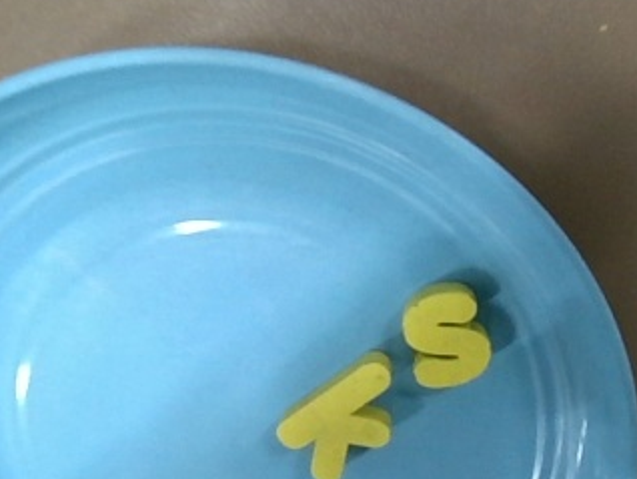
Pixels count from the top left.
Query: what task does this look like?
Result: probably picking or placing foam-like letters on a dish
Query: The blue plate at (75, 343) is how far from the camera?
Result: 0.200 metres
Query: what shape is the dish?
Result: It looks round, with a curved rim that runs partly out of frame.
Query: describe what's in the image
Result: Two yellow letter-shaped pieces, one like an S and one like a K, sit in a shiny blue plate on a brown surface.
